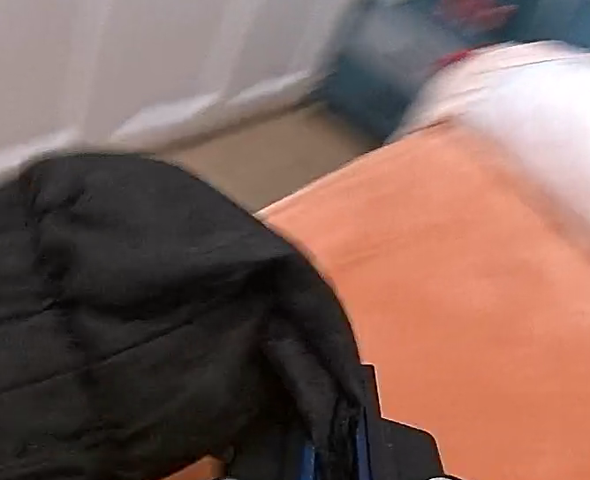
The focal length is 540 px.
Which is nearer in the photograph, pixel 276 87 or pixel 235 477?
pixel 235 477

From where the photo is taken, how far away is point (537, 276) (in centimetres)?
58.4

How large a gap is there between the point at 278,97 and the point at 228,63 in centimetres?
29.9

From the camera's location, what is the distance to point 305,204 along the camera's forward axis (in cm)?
50.2

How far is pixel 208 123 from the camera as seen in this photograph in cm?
136.2

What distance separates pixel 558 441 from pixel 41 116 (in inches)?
37.24

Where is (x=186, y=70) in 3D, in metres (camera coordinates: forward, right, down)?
(1.155, -0.244, -0.374)

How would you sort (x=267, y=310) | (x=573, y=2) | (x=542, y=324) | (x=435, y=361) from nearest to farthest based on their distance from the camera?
(x=267, y=310)
(x=435, y=361)
(x=542, y=324)
(x=573, y=2)

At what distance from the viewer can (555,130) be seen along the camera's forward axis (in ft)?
2.36

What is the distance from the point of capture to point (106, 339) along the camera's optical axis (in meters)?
0.09

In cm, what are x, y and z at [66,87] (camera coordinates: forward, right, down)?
(91.3, -42.2, -27.7)

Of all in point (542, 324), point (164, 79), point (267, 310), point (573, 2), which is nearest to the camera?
point (267, 310)

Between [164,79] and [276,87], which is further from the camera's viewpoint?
[276,87]

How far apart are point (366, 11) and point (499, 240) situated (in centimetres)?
116.0

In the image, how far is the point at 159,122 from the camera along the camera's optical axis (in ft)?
3.98

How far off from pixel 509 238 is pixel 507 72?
1.080 ft

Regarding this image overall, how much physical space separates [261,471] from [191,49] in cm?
115.1

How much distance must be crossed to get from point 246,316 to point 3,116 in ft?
3.00

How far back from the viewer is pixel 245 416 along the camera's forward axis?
0.325 feet

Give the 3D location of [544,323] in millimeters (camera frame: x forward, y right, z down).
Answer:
(522, 259, 87)

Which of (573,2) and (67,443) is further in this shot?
(573,2)

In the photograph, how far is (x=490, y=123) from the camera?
77.4cm

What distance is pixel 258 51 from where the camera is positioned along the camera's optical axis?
1.32 m
